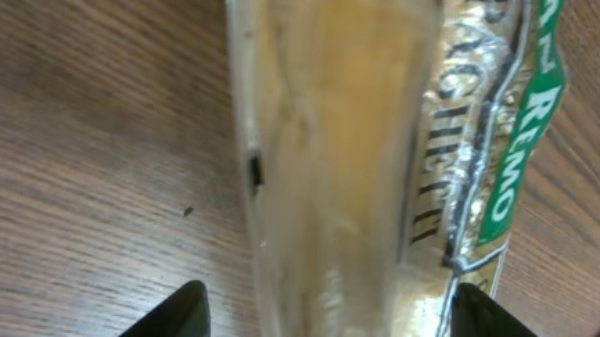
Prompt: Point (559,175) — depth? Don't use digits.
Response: seventeen centimetres

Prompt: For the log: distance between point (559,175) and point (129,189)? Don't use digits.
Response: sixteen centimetres

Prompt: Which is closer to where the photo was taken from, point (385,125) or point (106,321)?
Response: point (385,125)

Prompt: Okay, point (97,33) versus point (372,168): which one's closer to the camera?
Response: point (372,168)

